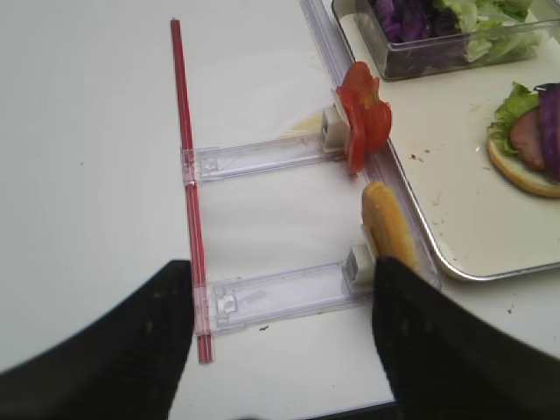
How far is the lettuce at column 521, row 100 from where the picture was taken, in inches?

Approximately 16.0 in.

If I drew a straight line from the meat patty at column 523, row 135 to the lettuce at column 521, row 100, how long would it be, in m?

The distance is about 0.048 m.

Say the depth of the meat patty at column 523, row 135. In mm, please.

I'd estimate 377 mm.

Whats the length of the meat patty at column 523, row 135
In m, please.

Looks like 0.046 m.

